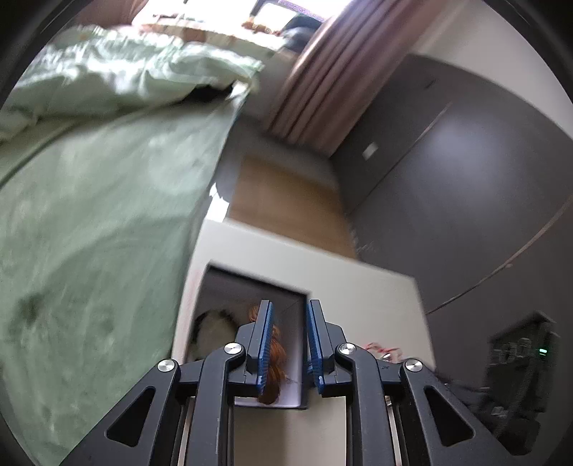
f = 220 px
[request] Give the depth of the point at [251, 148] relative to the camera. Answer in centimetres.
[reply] 129.2
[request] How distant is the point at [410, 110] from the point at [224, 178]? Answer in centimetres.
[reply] 110.5
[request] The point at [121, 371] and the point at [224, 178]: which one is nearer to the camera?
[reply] point at [121, 371]
